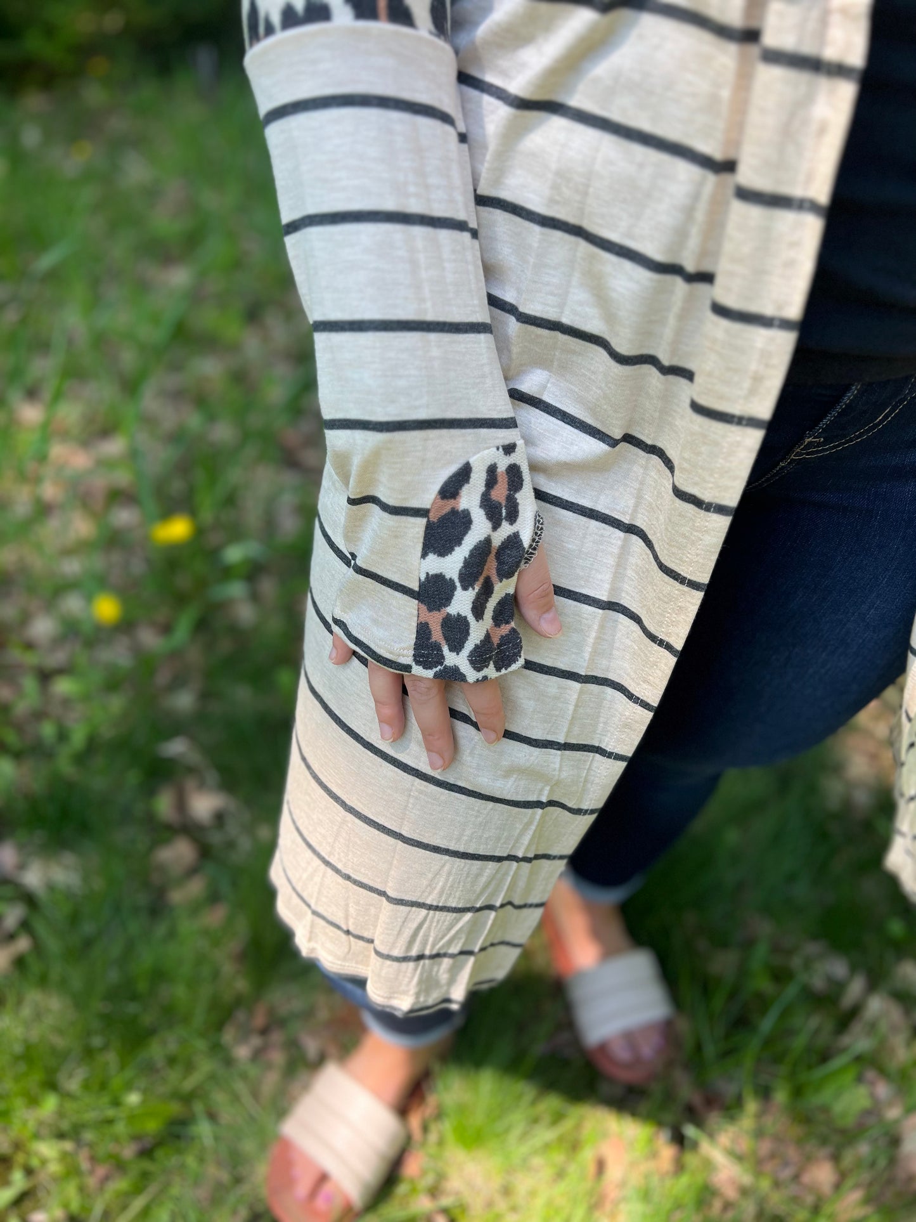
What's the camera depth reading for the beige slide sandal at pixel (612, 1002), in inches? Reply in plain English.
46.2 in, roughly.
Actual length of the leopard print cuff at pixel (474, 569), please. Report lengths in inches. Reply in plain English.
4.9 in.
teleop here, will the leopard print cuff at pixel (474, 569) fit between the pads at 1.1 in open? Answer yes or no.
No.
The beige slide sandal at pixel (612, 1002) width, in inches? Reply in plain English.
Roughly 3.6 in.
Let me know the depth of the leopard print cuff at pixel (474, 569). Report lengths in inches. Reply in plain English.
About 26.8 in from the camera.
